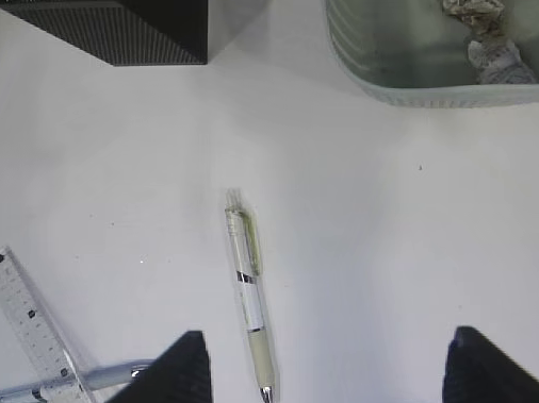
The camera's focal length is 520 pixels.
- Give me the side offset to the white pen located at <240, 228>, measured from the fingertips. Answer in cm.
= left 5.3
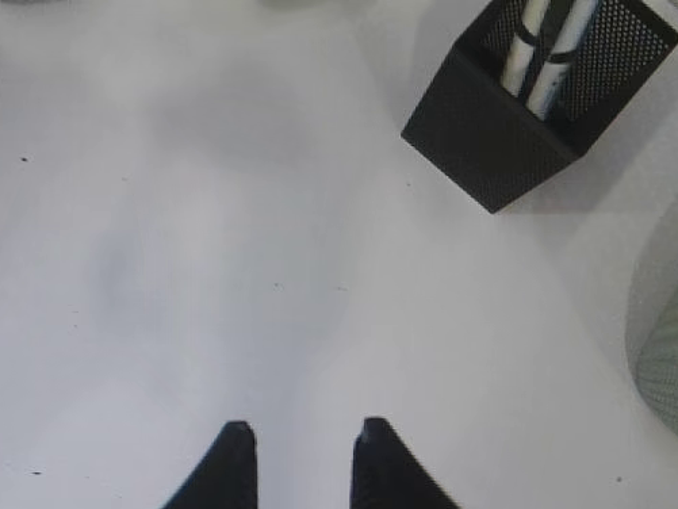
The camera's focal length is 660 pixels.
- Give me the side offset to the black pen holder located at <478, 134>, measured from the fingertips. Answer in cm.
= right 8.7
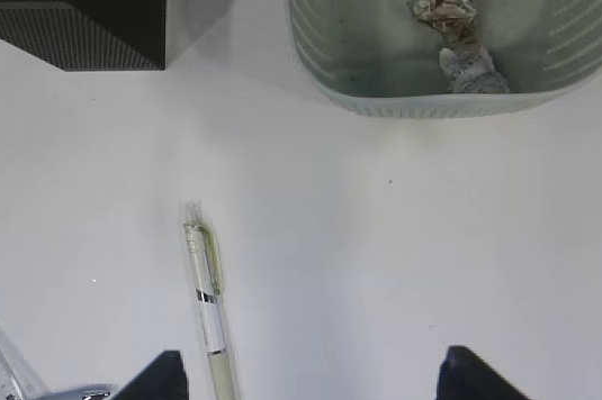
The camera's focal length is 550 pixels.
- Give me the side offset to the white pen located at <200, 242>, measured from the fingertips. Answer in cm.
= left 6.5
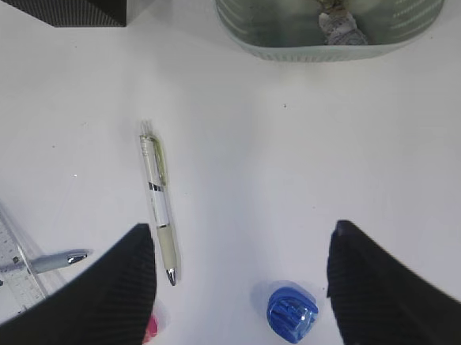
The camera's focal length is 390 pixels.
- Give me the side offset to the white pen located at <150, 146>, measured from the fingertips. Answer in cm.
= left 7.6
